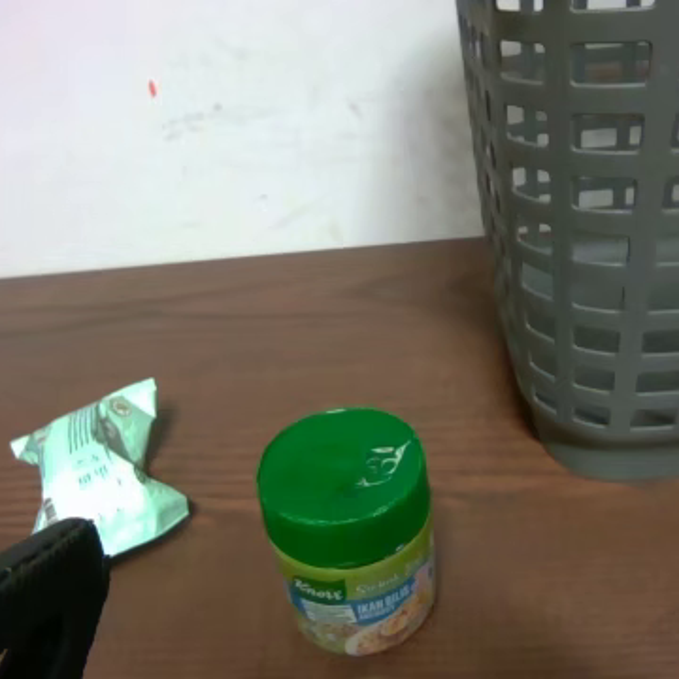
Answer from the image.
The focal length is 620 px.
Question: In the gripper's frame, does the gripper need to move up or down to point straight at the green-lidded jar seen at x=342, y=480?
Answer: down

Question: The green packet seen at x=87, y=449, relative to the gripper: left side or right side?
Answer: left

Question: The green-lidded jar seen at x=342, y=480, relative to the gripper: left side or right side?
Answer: left

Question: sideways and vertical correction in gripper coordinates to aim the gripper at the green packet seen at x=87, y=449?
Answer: left: 16.1 centimeters, down: 11.3 centimeters

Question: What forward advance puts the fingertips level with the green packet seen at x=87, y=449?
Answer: around 18.1 centimeters

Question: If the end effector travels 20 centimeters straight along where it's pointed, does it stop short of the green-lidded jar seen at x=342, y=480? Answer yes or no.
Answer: no

